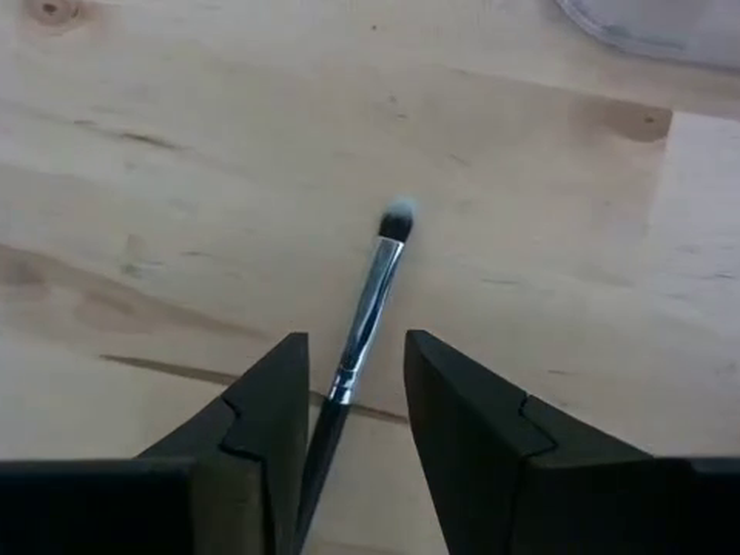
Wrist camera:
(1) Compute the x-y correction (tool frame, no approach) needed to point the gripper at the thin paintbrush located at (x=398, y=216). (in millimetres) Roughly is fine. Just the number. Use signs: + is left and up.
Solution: [-9, 25]
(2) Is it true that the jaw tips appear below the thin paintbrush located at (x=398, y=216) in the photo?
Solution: yes
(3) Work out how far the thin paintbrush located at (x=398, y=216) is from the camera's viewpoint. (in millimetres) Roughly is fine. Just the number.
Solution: 123
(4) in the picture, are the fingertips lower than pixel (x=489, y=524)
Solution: no
